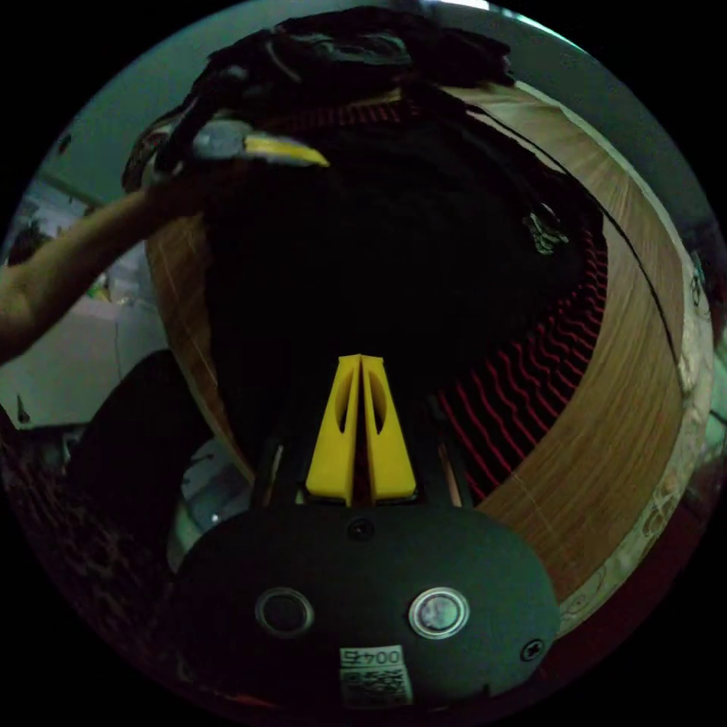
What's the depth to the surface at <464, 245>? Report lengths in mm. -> about 236 mm
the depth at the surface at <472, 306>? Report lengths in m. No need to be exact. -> about 0.23 m
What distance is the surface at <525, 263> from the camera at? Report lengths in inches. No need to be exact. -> about 9 in
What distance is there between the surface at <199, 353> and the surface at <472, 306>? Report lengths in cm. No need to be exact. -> about 44 cm
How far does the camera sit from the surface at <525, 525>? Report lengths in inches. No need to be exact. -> about 8 in
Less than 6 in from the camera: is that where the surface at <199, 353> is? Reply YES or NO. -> NO
